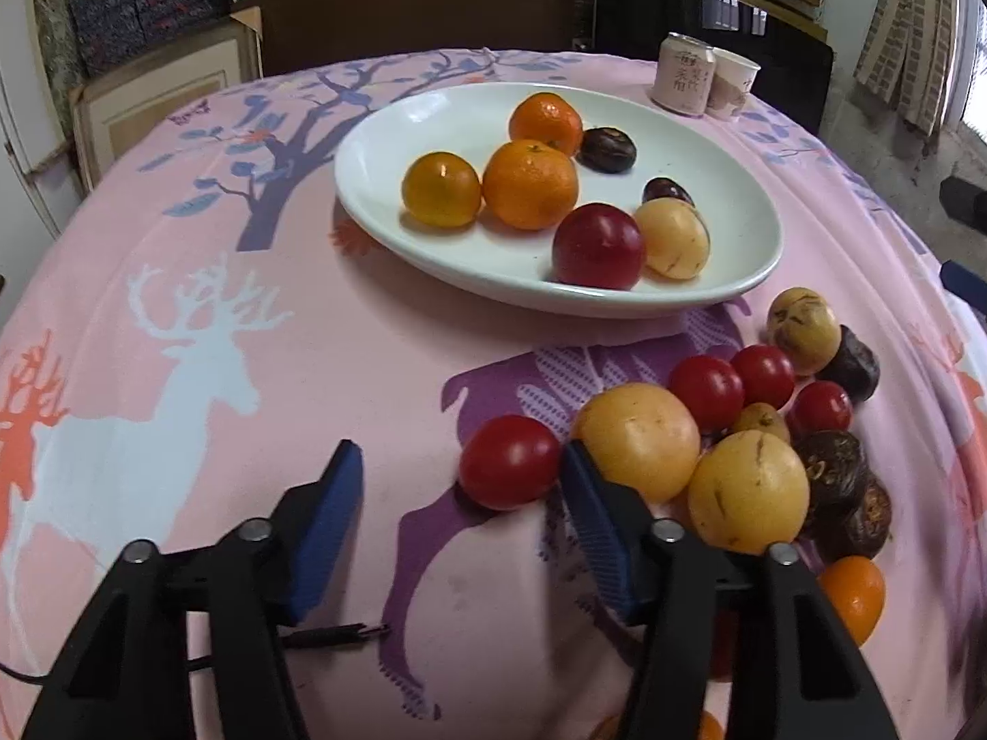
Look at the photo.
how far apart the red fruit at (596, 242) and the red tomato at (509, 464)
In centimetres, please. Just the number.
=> 8.7
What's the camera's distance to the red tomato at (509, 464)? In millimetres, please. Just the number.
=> 110
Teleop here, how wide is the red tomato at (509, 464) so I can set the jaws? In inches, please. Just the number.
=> 1.2
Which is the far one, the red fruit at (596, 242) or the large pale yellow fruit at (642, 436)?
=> red fruit
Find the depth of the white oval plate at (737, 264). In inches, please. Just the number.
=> 7.0
